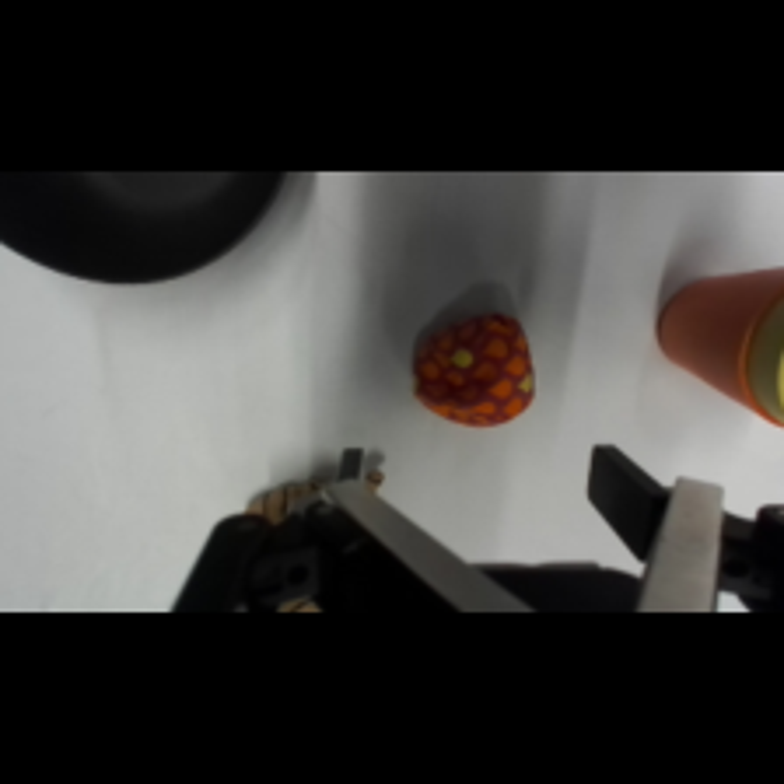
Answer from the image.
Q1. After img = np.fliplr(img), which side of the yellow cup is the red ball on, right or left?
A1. Right.

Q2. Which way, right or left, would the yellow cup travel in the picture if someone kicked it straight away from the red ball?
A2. Right.

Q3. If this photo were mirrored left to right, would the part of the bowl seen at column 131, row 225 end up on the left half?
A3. No.

